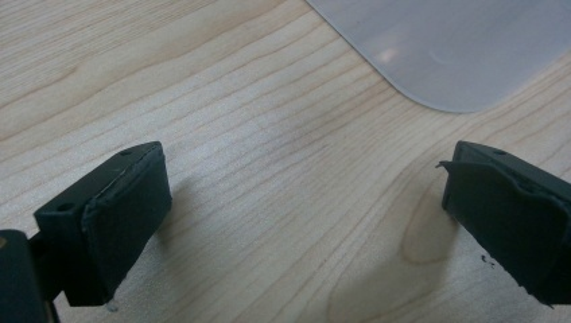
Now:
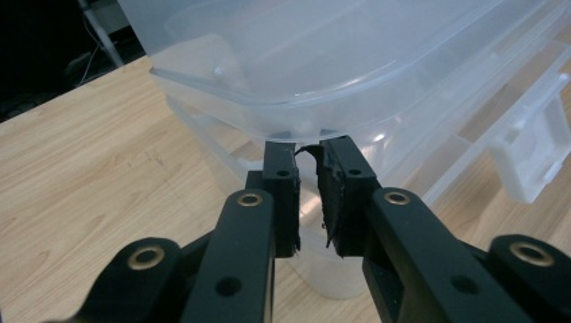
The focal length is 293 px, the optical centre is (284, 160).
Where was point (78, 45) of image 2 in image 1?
out of view
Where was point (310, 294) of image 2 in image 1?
[394, 99]
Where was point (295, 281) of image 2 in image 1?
[367, 78]
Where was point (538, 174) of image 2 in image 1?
out of view
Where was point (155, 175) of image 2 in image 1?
out of view
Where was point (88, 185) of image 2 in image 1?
out of view
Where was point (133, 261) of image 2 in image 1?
on the gripper
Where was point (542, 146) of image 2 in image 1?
out of view
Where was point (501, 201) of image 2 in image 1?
out of view
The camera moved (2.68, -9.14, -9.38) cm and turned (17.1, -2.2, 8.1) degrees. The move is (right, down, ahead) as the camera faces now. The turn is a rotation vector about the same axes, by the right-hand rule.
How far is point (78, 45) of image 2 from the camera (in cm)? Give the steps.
Match in image 1: out of view, so can't triangulate
Estimated depth ≈ 169.3 cm
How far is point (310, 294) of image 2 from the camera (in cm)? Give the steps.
Match in image 1: (394, 99)
Lens distortion: small
With the camera's turn undone = (394, 99) rotated by (-17.1, 2.2, -8.1) degrees = (401, 171)
Parallax in y = 171 - 294 = -123 px
Pixels from centre = 171 - 160 = 11 px
Depth = (focal length · move down - pixels from centre · move ahead) / parallax = (293 · (-9.14) - 11 · (-9.38)) / (-123) = (-2678.02 - (-103.18)) / (-123) = -2574.84 / (-123) = 20.9 cm
